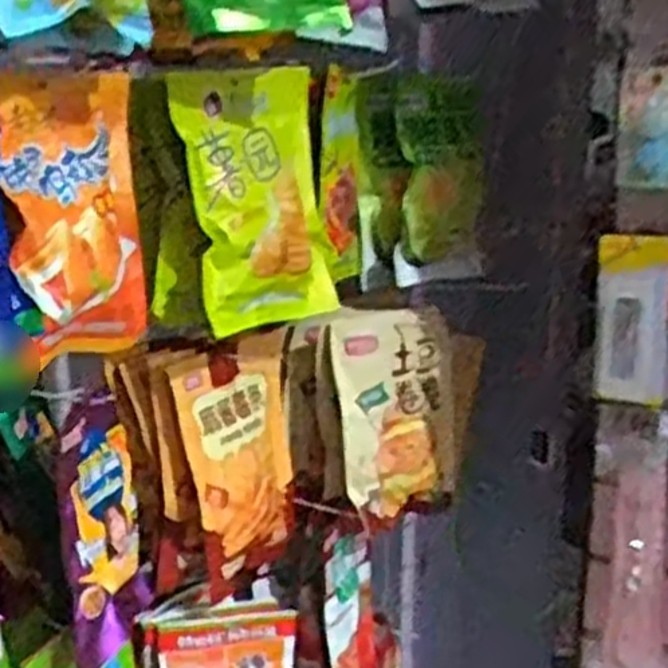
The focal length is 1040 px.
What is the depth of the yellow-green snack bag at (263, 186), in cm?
97.7
